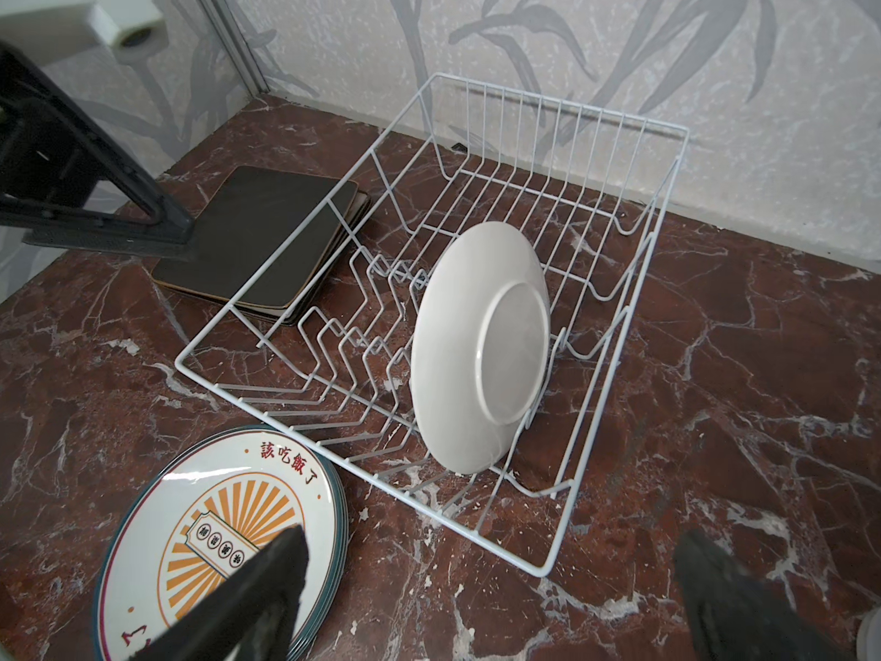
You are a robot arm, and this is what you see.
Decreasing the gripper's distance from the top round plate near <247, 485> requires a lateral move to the left.
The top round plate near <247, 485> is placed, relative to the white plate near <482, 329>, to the left in this shot.
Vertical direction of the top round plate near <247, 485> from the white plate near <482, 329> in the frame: down
